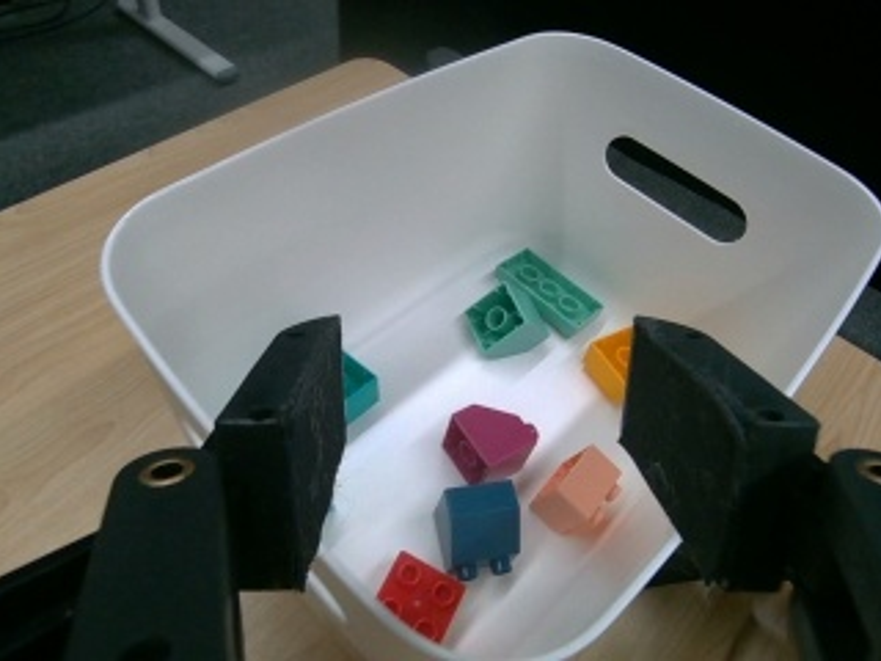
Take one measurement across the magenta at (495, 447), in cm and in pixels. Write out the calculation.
Actual span: about 4.1 cm
Opposite edges: (448, 436), (531, 456)
Span in the image = sqrt((531 - 448)^2 + (456 - 436)^2) = 85 px
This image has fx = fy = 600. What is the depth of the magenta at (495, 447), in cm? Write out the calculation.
Depth = focal length * actual span / span in the image = 600 * 4.1 / 85 = 28.9 cm
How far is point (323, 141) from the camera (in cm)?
23.1
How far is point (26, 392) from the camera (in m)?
0.303
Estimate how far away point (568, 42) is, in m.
0.293
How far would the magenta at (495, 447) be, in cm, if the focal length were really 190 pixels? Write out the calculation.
Depth = focal length * actual span / span in the image = 190 * 4.1 / 85 = 9.2 cm
